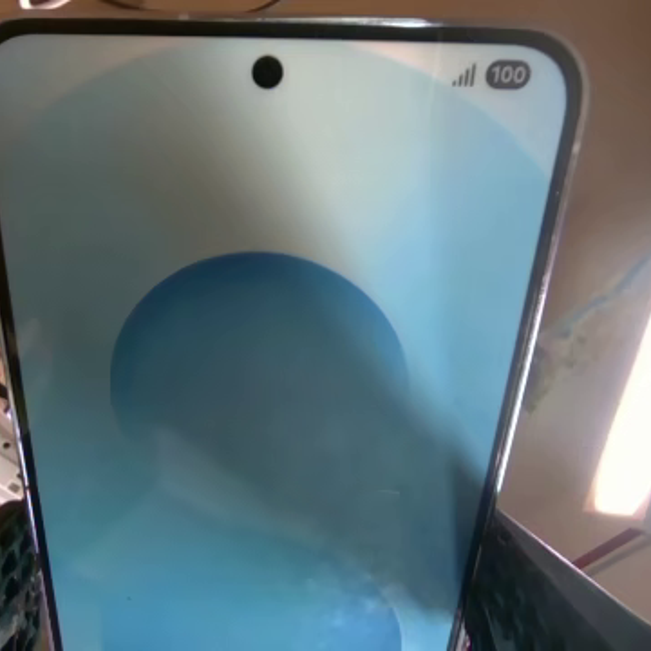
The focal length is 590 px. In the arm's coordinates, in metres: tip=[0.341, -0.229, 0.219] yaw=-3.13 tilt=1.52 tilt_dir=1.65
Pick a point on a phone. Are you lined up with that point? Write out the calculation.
Phone: at (264, 344)
Where the gripper would land, going straight down: (236, 526)
Offset right in the image ≈ 0.029 m
Offset up in the image ≈ 0.005 m
Image right, in the arm's axes = (cos(yaw), sin(yaw)) = (cos(-3.13), sin(-3.13)) = (-1.000, -0.012)
Image up, in the arm's axes = (-sin(yaw), cos(yaw)) = (0.012, -1.000)
Move = offset right * image right + offset up * image up = 0.029 * (-1.000, -0.012) + 0.005 * (0.012, -1.000) = (-0.029, -0.005) m
Target = tip + move = (0.341, -0.229) + (-0.029, -0.005) = (0.312, -0.234) m
Length of the move = sqrt((-0.029)^2 + (-0.005)^2) = 0.029 m
Lined up (within 0.02 m)? 0.029 >= 0.02, so no
